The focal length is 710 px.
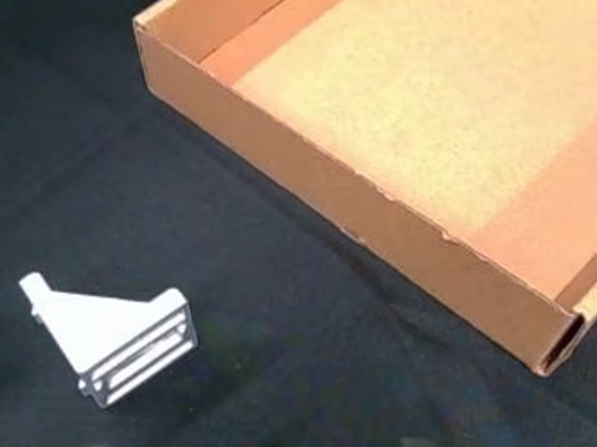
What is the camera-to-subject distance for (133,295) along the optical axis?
0.255 m

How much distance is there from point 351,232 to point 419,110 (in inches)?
2.83

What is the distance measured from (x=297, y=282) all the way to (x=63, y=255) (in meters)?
0.090

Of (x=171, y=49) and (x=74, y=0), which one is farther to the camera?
(x=74, y=0)

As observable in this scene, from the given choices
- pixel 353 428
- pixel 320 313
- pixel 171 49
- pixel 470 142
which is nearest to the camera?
pixel 353 428

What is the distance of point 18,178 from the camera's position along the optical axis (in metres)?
0.283

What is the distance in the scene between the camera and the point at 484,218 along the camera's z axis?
277 mm

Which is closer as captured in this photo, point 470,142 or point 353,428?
point 353,428

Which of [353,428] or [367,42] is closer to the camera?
[353,428]

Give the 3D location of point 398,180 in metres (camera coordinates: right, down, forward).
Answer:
(0.038, -0.017, 0.286)

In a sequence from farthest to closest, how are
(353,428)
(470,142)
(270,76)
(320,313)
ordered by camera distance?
(270,76)
(470,142)
(320,313)
(353,428)

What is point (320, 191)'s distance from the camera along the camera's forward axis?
0.871 ft

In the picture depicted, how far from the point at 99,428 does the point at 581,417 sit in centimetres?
15.4

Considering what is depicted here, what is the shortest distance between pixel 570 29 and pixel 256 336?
0.210m

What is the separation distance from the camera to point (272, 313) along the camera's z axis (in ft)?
0.828

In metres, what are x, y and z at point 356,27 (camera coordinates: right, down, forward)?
(0.027, -0.092, 0.338)

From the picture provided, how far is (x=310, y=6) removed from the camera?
1.137 ft

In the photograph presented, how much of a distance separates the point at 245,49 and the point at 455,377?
175mm

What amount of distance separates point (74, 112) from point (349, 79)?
123mm

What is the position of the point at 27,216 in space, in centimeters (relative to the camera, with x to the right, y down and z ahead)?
(-10.9, -0.3, 27.3)

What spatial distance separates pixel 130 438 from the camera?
8.86 inches

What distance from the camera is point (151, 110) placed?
1.004 feet

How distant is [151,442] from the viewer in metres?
0.225
